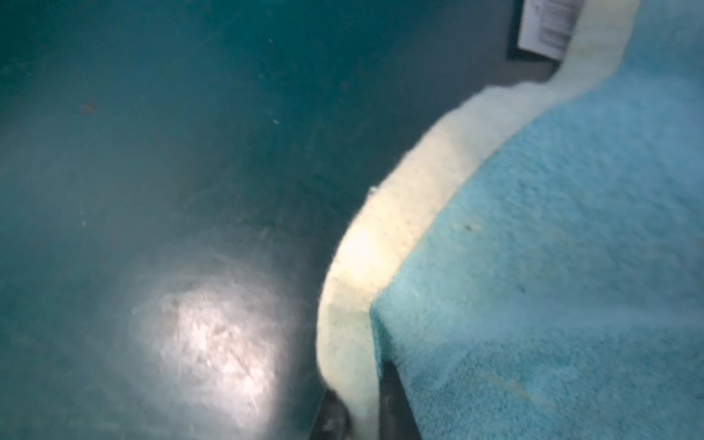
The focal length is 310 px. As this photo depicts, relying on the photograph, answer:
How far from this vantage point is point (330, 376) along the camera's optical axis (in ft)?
0.281

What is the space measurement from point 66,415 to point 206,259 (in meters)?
0.067

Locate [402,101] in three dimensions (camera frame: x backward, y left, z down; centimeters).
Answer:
(-10.1, -1.7, -3.7)

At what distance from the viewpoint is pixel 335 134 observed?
4.00 inches

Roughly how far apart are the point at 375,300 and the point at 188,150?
3.00 inches

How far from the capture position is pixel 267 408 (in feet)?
0.335

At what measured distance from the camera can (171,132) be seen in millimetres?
101

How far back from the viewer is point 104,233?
10.1cm

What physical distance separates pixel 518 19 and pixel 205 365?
14.8 cm

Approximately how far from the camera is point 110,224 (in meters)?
0.101

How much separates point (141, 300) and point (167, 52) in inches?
3.06

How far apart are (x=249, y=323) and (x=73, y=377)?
2.38 inches

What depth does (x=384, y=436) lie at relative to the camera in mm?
67

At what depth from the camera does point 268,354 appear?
0.335 ft

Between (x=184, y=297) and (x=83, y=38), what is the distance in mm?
88

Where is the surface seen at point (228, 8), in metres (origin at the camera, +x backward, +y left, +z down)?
(-0.101, 0.041, -0.066)

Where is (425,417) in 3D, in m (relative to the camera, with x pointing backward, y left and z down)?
(-0.090, -0.021, 0.053)

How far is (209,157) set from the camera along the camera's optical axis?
3.99 inches
